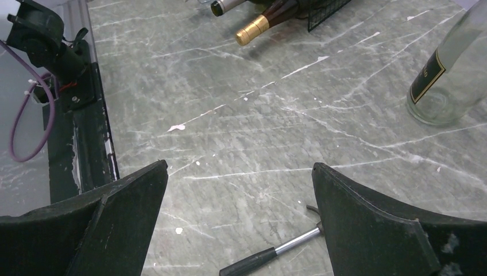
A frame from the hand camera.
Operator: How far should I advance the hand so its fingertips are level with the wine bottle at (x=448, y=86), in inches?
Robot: Around 6.4 inches
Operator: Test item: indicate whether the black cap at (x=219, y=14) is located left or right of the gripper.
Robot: Left
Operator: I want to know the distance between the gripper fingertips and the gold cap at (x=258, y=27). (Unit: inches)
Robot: Around 15.0 inches
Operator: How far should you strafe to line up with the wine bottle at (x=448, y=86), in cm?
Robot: Right by 25.4 centimeters
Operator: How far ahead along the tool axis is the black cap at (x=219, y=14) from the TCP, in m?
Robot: Around 0.420 meters
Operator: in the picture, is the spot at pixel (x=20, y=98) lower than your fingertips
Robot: No
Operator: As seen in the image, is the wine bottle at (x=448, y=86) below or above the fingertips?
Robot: Above
